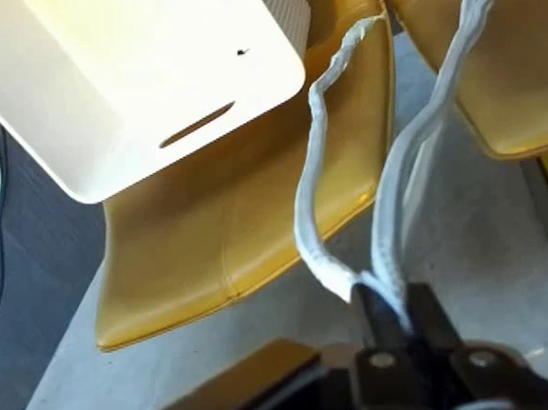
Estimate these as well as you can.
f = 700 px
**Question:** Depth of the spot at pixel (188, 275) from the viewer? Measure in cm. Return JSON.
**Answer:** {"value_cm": 65.3}

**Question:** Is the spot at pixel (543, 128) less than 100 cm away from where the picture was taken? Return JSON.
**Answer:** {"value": true}

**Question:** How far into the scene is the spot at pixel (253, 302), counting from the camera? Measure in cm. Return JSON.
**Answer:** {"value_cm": 88.6}

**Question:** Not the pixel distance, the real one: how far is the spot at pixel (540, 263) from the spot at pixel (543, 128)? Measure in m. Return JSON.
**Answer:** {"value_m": 0.233}

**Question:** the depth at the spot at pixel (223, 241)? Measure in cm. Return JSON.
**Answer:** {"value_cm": 65.3}

